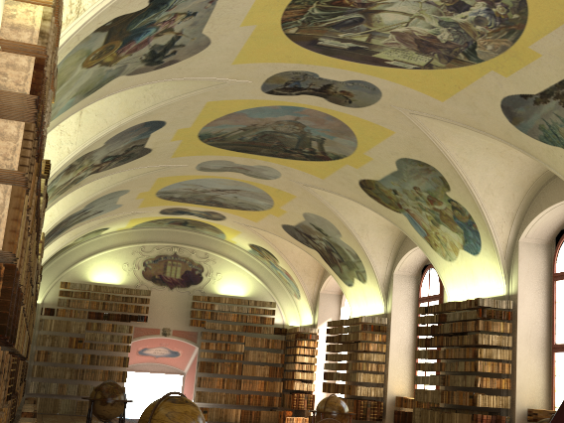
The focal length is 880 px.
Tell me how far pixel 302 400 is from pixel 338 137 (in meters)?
16.3

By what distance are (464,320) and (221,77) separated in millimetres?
8675

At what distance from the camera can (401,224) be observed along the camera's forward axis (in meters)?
24.1

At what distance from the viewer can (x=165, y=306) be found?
3588 centimetres

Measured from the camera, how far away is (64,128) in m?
17.6

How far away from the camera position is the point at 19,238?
6.56m

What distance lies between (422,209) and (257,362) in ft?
52.6

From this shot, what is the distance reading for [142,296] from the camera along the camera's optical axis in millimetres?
35735

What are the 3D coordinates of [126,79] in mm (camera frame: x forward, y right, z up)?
(14607, -2542, 2165)

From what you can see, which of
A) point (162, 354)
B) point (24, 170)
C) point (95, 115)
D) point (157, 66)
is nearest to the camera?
point (24, 170)

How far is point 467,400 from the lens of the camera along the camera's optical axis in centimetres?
2005

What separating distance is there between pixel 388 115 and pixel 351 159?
3601 millimetres

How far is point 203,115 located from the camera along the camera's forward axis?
19466mm

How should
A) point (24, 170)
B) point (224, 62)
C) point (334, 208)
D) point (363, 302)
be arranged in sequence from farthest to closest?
1. point (363, 302)
2. point (334, 208)
3. point (224, 62)
4. point (24, 170)

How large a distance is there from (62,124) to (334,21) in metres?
6.25

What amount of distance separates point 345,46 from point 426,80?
1931mm

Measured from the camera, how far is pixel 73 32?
413 inches

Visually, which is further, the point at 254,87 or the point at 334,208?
the point at 334,208

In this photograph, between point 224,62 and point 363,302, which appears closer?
point 224,62

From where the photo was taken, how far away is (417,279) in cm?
2813

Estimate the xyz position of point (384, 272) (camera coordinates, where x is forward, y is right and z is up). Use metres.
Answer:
(28.02, 3.28, -1.95)

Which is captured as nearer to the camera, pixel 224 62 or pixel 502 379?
pixel 224 62

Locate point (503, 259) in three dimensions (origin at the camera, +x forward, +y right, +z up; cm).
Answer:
(2058, 525, -114)
